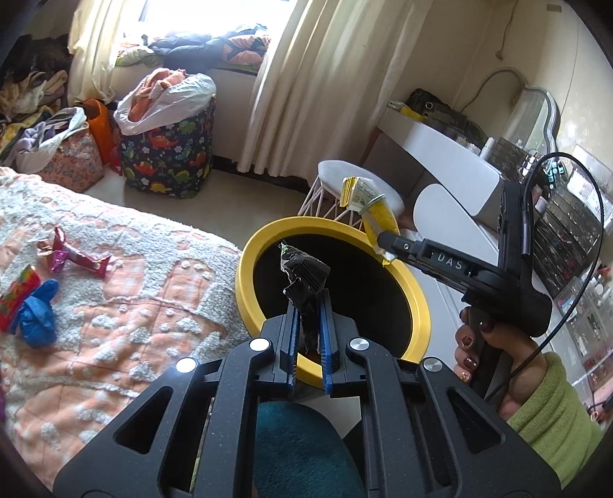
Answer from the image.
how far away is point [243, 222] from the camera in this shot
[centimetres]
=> 114.1 cm
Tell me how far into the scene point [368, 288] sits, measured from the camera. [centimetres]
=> 40.7 cm
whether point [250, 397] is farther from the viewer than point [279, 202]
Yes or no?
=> no
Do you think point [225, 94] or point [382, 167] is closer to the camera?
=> point [225, 94]
